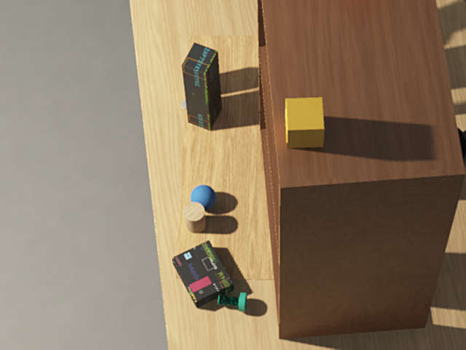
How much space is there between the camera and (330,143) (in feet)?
5.683

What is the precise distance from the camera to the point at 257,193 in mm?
2288

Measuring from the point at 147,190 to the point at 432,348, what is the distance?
1117 millimetres

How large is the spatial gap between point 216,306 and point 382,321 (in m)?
0.269

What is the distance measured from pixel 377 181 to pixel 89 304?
1401mm

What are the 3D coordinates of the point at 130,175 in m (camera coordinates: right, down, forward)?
(-0.236, 0.001, 3.136)

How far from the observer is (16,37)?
3.323 metres

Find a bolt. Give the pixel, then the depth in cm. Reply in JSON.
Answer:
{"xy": [234, 301], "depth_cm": 217.7}

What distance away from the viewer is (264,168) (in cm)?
230.0

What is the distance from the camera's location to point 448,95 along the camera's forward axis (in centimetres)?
176.1

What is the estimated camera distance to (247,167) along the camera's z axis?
2312mm

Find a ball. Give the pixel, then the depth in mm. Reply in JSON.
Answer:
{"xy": [204, 196], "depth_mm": 2242}

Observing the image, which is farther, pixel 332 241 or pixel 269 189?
pixel 269 189

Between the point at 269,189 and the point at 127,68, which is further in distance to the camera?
the point at 127,68

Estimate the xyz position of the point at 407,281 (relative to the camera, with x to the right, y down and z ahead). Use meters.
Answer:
(0.256, 0.156, 1.997)

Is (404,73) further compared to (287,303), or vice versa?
(287,303)

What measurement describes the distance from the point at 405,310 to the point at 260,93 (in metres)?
0.428

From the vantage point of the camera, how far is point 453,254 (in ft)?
7.308

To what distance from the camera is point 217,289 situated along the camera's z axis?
7.151 feet
